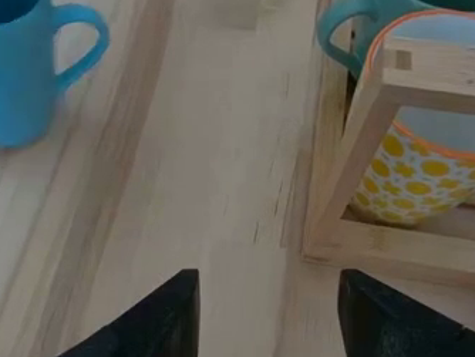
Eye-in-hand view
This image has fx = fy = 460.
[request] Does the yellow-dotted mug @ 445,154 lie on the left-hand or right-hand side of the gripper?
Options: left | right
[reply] right
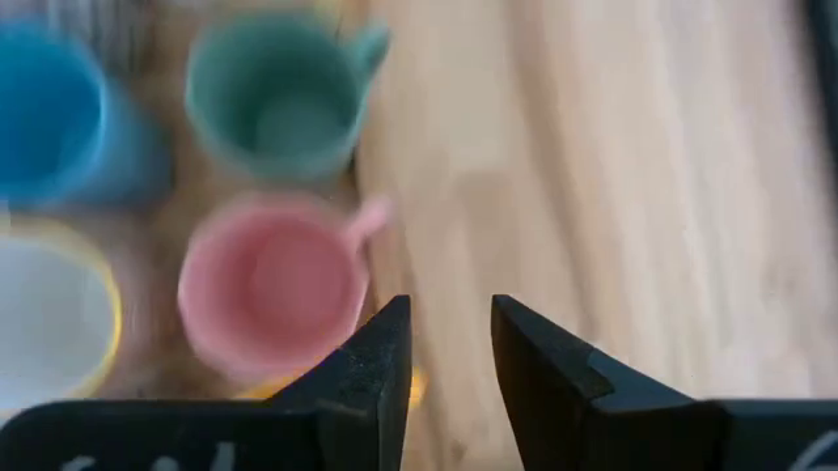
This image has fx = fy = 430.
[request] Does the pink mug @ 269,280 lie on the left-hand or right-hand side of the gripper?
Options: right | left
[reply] left
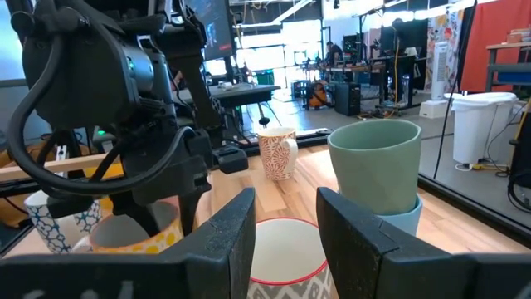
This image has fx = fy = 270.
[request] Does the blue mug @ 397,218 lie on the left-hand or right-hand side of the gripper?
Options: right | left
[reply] right
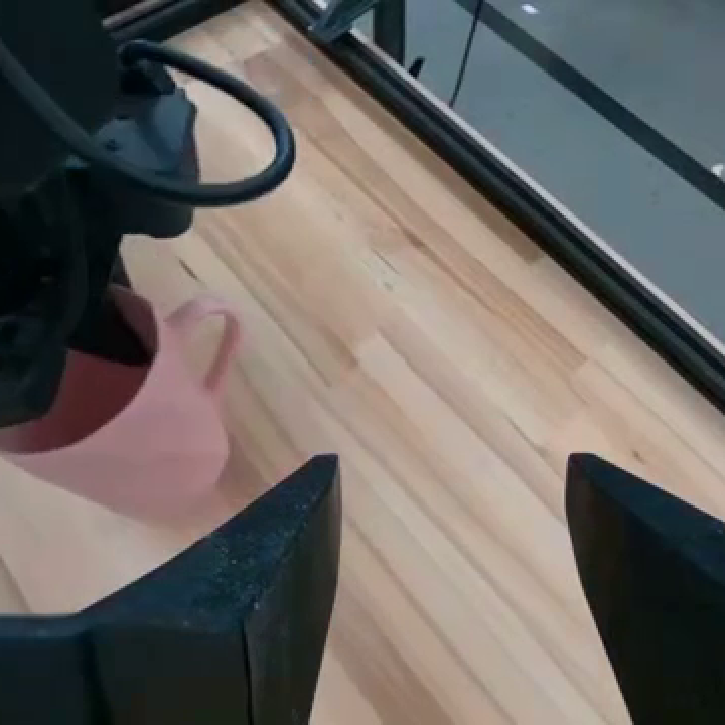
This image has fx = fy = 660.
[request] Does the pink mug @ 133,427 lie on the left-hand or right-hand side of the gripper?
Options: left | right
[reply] left
